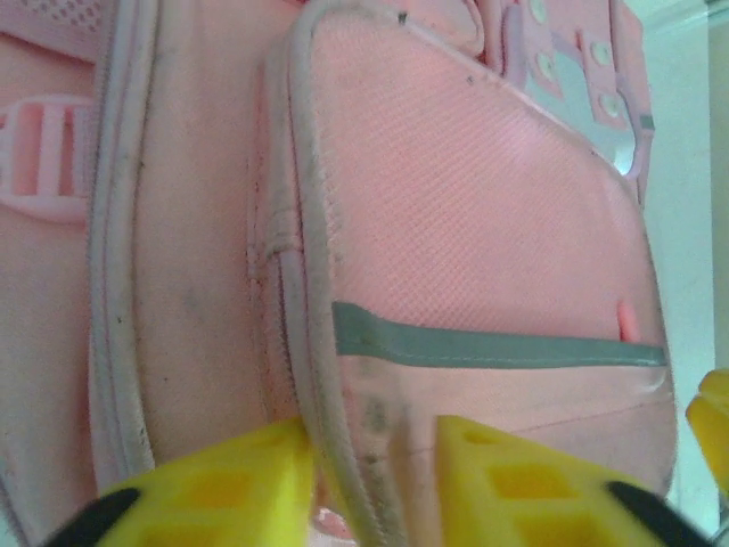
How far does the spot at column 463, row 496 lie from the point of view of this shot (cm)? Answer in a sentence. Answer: The camera sees the spot at column 463, row 496 at a depth of 6.4cm.
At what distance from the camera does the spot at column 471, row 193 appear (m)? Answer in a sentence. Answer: In camera coordinates, the spot at column 471, row 193 has a depth of 0.138m.
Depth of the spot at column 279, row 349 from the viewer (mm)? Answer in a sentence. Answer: From the viewpoint of this photo, the spot at column 279, row 349 is 98mm away.
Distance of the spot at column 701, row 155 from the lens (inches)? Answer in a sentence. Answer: The spot at column 701, row 155 lies at roughly 23.4in from the camera.
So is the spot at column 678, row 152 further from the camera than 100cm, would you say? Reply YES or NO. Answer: NO
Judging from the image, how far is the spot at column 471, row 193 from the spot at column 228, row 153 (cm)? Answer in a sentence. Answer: Taking depth into account, the spot at column 471, row 193 and the spot at column 228, row 153 are 7.2cm apart.
